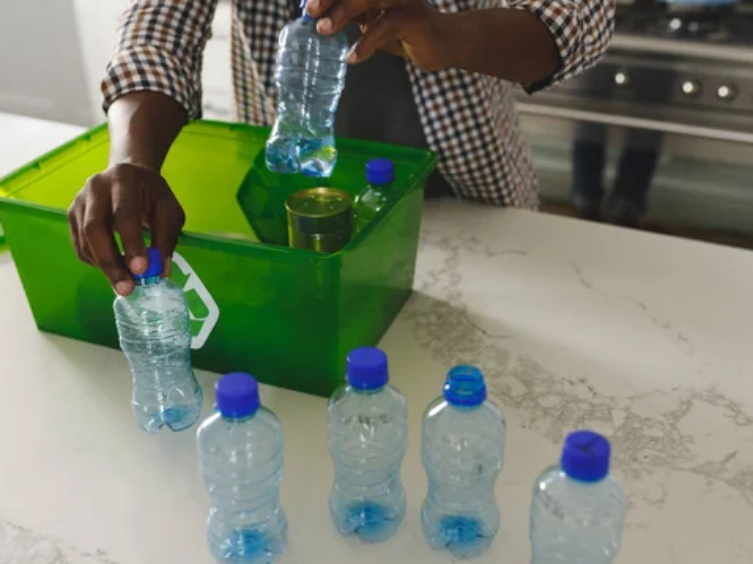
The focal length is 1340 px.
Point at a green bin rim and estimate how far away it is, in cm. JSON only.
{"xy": [194, 237], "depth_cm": 123.0}
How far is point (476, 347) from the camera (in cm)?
134.8
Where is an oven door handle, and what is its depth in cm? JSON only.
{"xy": [692, 131], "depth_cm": 214.4}
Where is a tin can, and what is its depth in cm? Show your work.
Location: (320, 219)
Endpoints: (289, 222), (352, 216)
Apparent span = sqrt((352 - 289)^2 + (222 - 216)^2) = 63 px
Physical span: about 6.3 cm
Distance from the camera = focal length * physical span / apparent span = 1340 * 6.3 / 63 = 134.0 cm
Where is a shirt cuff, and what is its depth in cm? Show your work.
Location: (150, 77)
Endpoints: (107, 68), (200, 90)
Apparent span = sqrt((200 - 107)^2 + (90 - 68)^2) = 96 px
Physical span: about 10.2 cm
Distance from the camera = focal length * physical span / apparent span = 1340 * 10.2 / 96 = 142.4 cm
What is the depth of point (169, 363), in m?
1.260
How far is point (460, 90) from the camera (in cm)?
154.1
